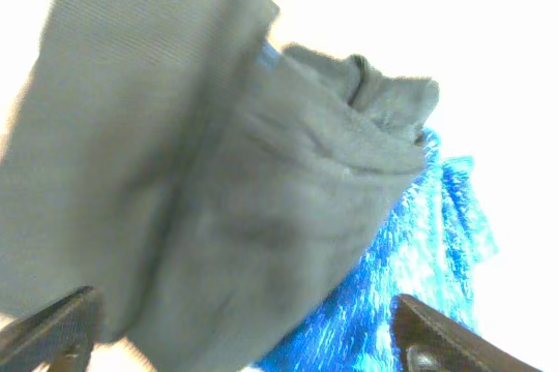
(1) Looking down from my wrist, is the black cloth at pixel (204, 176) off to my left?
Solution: yep
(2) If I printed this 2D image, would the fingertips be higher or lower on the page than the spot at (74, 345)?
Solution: higher
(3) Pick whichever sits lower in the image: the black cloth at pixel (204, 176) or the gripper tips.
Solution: the gripper tips
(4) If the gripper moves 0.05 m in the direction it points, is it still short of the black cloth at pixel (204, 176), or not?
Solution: yep
